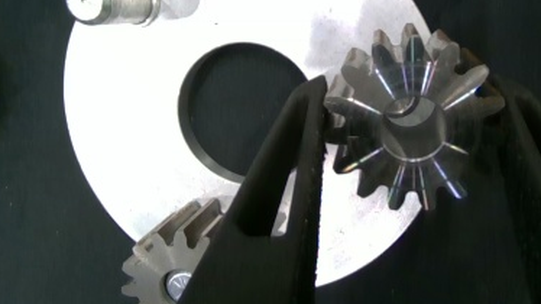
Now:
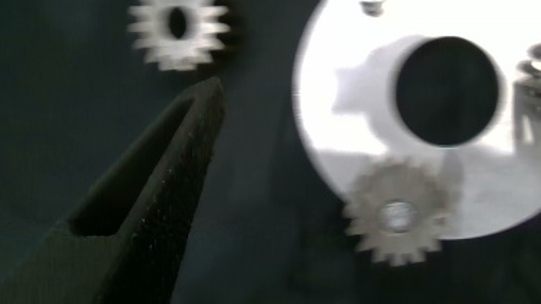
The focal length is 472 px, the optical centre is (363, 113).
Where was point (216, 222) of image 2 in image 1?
[23, 294]
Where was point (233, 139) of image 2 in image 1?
[18, 197]
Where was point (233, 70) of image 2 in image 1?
[0, 114]
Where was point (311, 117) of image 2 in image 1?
[93, 164]
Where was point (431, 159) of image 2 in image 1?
hidden
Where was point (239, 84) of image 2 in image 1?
[7, 131]
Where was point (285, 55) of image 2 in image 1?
[53, 89]
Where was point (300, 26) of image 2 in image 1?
[61, 50]
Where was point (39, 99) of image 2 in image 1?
out of view
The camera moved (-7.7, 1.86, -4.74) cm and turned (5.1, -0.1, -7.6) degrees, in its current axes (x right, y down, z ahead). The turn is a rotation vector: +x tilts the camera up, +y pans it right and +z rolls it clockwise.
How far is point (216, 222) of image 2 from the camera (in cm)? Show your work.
Match in image 1: (23, 294)
Lens distortion: small
Corrected for the turn = (23, 294) rotated by (-5.1, 0.1, 7.6) degrees = (-12, 295)
Shift in x = -12 − 216 = -228 px
Pixels from centre = -12 − 363 = -375 px
Depth = (focal length × move right − pixels from centre × move ahead) ÷ shift = (472 × (-7.7) − (-375) × (-4.74)) ÷ (-228) = (-3634.4 − 1777.5) ÷ (-228) = -5411.9 ÷ (-228) = 23.7 cm
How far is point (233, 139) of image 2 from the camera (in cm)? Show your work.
Match in image 1: (18, 197)
Lens distortion: small
Corrected for the turn = (18, 197) rotated by (-5.1, 0.1, 7.6) degrees = (3, 193)
Shift in x = 3 − 233 = -230 px
Pixels from centre = 3 − 363 = -360 px
Depth = (focal length × move right − pixels from centre × move ahead) ÷ shift = (472 × (-7.7) − (-360) × (-4.74)) ÷ (-230) = (-3634.4 − 1706.4) ÷ (-230) = -5340.8 ÷ (-230) = 23.2 cm
